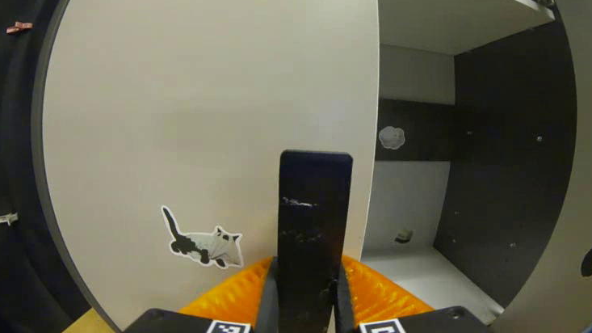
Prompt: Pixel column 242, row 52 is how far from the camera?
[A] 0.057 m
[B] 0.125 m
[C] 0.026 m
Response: [B]

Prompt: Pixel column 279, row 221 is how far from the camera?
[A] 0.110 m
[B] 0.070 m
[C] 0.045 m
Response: [A]

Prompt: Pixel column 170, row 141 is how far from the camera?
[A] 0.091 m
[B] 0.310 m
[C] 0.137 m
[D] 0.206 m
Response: [C]

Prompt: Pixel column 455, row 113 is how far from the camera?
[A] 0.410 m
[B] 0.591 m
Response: [A]

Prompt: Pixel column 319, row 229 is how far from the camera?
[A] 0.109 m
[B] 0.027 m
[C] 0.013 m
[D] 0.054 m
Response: [A]

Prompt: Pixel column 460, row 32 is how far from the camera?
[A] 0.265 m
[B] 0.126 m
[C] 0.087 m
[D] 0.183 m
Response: [A]

